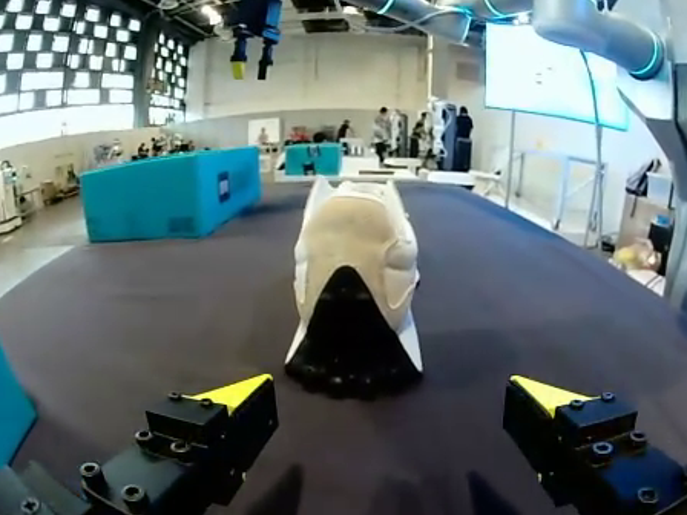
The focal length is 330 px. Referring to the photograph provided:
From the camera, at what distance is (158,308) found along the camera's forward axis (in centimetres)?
29.4

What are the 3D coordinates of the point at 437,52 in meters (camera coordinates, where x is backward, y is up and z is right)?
(-5.147, 3.961, 1.663)

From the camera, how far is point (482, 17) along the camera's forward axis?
592 mm

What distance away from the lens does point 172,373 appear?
20.6 centimetres

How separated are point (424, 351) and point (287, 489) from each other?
0.473 feet

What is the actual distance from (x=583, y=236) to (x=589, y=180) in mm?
611

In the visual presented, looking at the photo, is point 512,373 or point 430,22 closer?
point 512,373

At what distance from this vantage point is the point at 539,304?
286 millimetres

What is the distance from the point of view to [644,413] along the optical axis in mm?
128

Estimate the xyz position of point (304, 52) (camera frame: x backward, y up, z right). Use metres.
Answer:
(-5.792, 4.243, -0.968)

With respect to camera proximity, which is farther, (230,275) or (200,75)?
(200,75)

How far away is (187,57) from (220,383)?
302.55 inches

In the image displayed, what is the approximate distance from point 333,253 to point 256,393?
0.304 ft

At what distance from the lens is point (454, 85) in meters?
5.185

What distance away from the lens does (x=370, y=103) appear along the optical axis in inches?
244.60

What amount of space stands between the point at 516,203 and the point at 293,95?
4.848m

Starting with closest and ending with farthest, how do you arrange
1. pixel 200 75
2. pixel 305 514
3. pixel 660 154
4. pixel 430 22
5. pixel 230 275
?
pixel 305 514 < pixel 230 275 < pixel 430 22 < pixel 660 154 < pixel 200 75

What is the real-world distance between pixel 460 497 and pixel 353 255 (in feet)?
0.454

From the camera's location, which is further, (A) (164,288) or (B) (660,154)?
(B) (660,154)

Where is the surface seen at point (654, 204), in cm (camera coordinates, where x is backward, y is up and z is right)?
(-176.8, 46.8, 258.6)

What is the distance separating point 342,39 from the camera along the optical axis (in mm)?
5740

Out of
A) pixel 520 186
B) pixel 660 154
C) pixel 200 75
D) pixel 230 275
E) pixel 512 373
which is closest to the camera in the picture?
pixel 512 373

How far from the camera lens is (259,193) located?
83.3 cm
